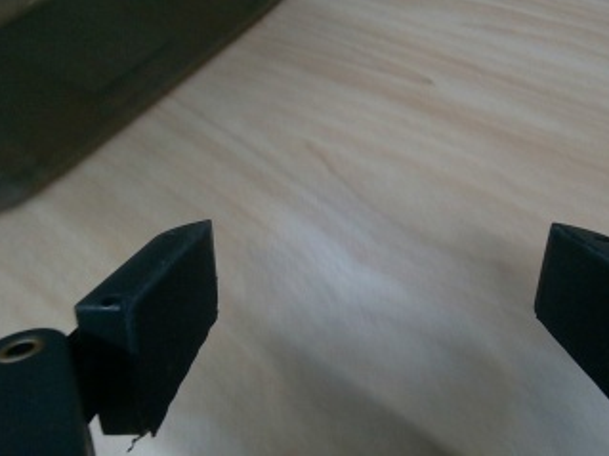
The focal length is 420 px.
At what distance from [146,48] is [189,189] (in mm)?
98

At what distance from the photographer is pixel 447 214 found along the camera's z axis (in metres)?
0.14

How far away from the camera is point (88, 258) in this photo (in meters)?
0.14

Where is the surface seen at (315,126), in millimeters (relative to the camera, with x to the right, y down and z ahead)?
(5, -41, 167)

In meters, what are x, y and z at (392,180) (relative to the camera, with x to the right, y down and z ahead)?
(0.032, -0.017, 0.148)

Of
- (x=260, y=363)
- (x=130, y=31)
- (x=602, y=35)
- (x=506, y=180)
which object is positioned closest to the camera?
(x=260, y=363)

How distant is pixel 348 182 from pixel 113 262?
0.08m

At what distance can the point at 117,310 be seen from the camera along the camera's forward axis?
2.51 inches

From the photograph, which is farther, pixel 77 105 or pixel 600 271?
pixel 77 105

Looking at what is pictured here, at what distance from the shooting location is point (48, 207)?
6.27 inches

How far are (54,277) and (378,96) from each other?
0.14 m

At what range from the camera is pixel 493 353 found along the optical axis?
11.1cm

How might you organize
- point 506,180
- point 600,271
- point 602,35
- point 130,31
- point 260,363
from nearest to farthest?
point 600,271, point 260,363, point 506,180, point 602,35, point 130,31

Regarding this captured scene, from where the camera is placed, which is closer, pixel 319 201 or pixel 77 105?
pixel 319 201

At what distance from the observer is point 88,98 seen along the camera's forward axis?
0.19 metres

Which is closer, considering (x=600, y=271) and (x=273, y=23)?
(x=600, y=271)

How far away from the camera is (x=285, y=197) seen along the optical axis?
14.9 centimetres

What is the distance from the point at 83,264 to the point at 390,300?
102mm

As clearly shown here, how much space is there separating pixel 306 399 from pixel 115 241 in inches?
3.35

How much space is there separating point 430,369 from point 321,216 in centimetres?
6.0

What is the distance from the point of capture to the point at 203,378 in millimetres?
118

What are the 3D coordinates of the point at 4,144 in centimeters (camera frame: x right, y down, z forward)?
(-12.5, -3.5, 18.2)

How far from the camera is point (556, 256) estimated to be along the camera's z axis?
8.5 centimetres
